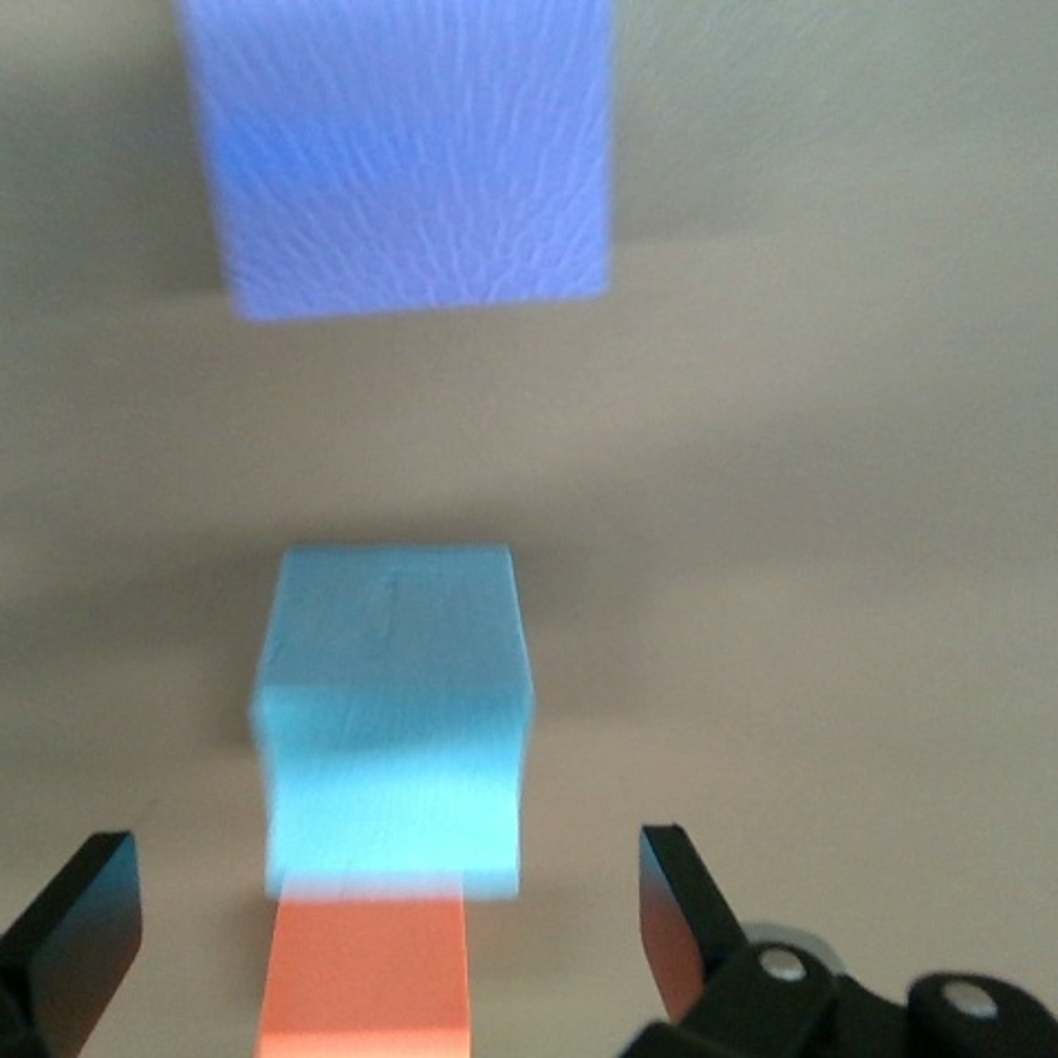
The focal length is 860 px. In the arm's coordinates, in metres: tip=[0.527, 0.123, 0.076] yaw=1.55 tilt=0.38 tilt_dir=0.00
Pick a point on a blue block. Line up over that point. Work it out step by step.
Blue block: pixel (393, 730)
Where the gripper would land: (393, 764)
Error right in the image ~ 0.001 m
Error up in the image ~ 0.008 m
Image right, in the arm's axes = (cos(yaw), sin(yaw)) = (cos(1.55), sin(1.55)) = (0.021, 1.000)
Image up, in the arm's axes = (-sin(yaw), cos(yaw)) = (-1.000, 0.021)
Move = error right * image right + error up * image up = 0.001 * (0.021, 1.000) + 0.008 * (-1.000, 0.021) = (-0.008, 0.001) m
Target = tip + move = (0.527, 0.123) + (-0.008, 0.001) = (0.519, 0.124) m
Length of the move = sqrt((-0.008)**2 + 0.001**2) = 0.008 m
Already lined up (within 0.02 m)? 0.008 < 0.02, so yes
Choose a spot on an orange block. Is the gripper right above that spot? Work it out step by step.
Orange block: pixel (371, 979)
Where the gripper would land: (393, 764)
Error right in the image ~ -0.012 m
Error up in the image ~ -0.117 m
Image right, in the arm's axes = (cos(yaw), sin(yaw)) = (cos(1.55), sin(1.55)) = (0.021, 1.000)
Image up, in the arm's axes = (-sin(yaw), cos(yaw)) = (-1.000, 0.021)
Move = error right * image right + error up * image up = -0.012 * (0.021, 1.000) + (-0.117) * (-1.000, 0.021) = (0.117, -0.014) m
Target = tip + move = (0.527, 0.123) + (0.117, -0.014) = (0.644, 0.109) m
Length of the move = sqrt(0.117**2 + (-0.014)**2) = 0.118 m
Lined up (within 0.02 m)? 0.118 >= 0.02, so no
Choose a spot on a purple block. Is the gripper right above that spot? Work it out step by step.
Purple block: pixel (400, 155)
Where the gripper would land: (393, 764)
Error right in the image ~ 0.006 m
Error up in the image ~ 0.119 m
Image right, in the arm's axes = (cos(yaw), sin(yaw)) = (cos(1.55), sin(1.55)) = (0.021, 1.000)
Image up, in the arm's axes = (-sin(yaw), cos(yaw)) = (-1.000, 0.021)
Move = error right * image right + error up * image up = 0.006 * (0.021, 1.000) + 0.119 * (-1.000, 0.021) = (-0.119, 0.008) m
Target = tip + move = (0.527, 0.123) + (-0.119, 0.008) = (0.408, 0.131) m
Length of the move = sqrt((-0.119)**2 + 0.008**2) = 0.119 m
Lined up (within 0.02 m)? 0.119 >= 0.02, so no
